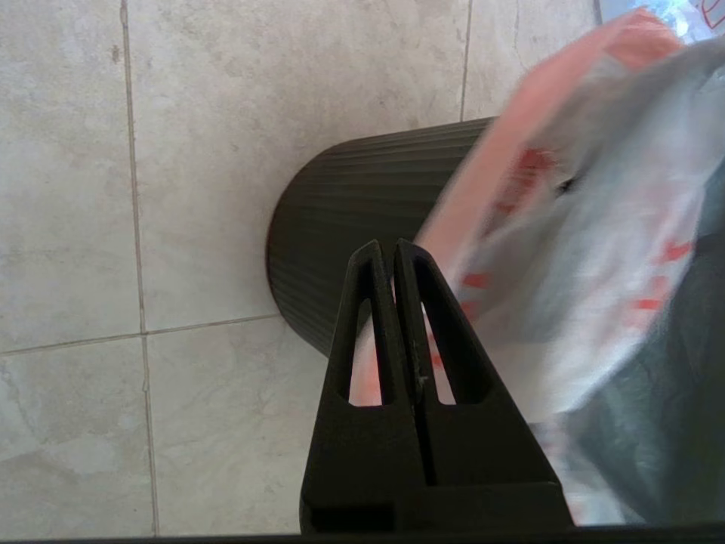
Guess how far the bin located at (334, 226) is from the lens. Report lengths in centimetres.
31.4
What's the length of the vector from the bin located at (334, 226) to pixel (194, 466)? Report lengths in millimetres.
246
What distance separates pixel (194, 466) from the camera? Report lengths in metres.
0.406
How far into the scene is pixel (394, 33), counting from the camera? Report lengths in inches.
17.0
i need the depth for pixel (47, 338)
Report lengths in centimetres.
33.3
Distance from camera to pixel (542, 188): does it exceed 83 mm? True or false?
true
